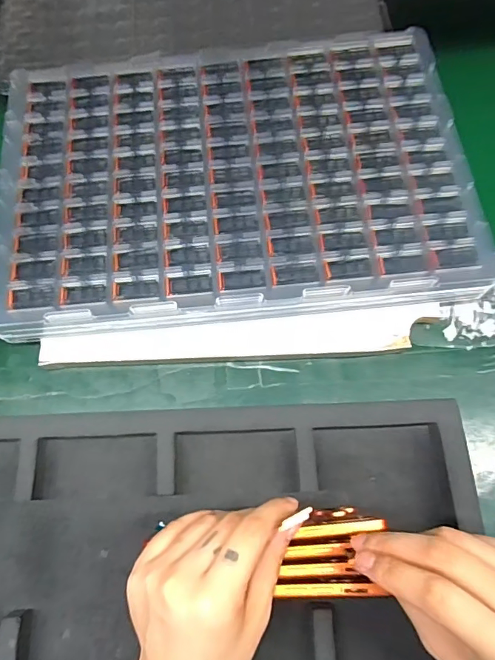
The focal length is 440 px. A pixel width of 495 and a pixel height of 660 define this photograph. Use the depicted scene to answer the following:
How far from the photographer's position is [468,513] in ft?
1.143

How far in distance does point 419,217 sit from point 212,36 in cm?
32.1

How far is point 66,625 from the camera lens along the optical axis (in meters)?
0.343

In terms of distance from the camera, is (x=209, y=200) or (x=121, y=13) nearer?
(x=209, y=200)

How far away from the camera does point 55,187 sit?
1.398 feet

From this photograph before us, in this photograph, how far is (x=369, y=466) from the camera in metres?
0.375

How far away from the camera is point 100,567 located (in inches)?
13.98

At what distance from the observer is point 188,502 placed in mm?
365

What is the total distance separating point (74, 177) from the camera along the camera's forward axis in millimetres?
429

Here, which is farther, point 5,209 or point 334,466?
point 5,209

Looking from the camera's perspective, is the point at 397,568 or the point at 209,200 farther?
the point at 209,200

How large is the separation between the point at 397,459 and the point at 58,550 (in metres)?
0.290

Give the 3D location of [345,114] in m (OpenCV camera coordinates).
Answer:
(0.098, -0.216, 0.451)

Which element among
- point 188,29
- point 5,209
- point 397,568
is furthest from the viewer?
point 188,29

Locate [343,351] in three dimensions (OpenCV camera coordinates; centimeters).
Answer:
(8.8, 1.9, 41.5)

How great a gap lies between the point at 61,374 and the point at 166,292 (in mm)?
132

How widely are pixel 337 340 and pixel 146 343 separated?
182mm

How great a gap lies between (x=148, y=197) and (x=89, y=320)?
0.132 m

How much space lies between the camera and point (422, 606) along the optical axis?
216mm

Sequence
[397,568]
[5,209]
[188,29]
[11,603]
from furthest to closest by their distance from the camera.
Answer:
[188,29] → [5,209] → [11,603] → [397,568]

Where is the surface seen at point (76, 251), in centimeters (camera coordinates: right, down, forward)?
(-15.7, -7.2, 40.1)

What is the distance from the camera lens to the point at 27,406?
40.3 centimetres

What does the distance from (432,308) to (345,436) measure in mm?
144
